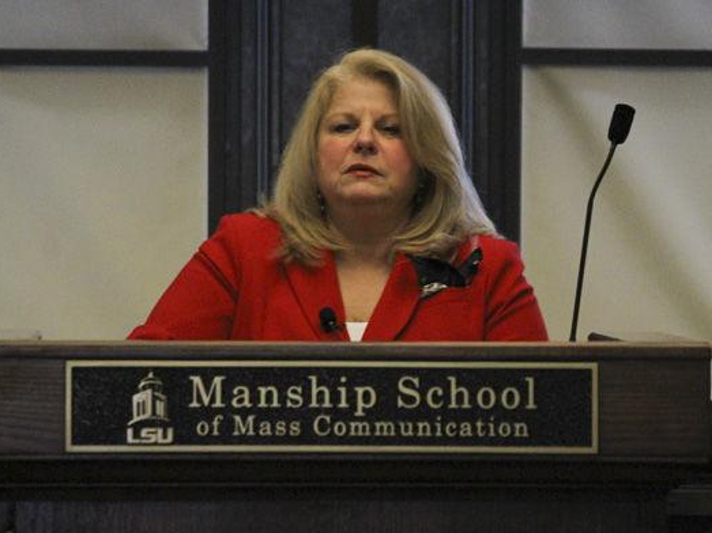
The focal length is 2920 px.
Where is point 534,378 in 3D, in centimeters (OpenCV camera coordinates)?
(25, 16, 407)

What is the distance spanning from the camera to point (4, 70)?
797 centimetres

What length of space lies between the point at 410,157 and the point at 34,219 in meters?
2.18

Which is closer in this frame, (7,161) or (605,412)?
(605,412)

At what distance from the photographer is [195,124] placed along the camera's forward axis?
8.00m

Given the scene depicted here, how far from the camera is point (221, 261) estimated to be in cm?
594

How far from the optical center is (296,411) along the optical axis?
402 cm

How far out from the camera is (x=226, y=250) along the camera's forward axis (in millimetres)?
5956

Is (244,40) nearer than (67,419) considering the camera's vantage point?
No

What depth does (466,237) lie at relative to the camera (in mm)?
6084

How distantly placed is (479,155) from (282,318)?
2.36 metres

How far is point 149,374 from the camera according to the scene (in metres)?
3.99

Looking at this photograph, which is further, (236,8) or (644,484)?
(236,8)

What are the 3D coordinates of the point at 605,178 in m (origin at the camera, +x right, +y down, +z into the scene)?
(0.70, -0.25, 8.17)

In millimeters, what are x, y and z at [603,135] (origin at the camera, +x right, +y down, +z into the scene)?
(682, -362, 8024)

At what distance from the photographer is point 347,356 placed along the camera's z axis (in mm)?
4008

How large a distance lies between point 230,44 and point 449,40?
0.60 m

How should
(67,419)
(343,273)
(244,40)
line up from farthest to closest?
(244,40), (343,273), (67,419)

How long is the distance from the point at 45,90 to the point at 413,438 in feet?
13.5

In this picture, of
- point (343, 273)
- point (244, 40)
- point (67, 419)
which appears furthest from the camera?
point (244, 40)

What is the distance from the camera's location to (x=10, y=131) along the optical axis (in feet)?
26.2

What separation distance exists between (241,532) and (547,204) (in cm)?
404

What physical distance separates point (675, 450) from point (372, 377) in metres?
0.45
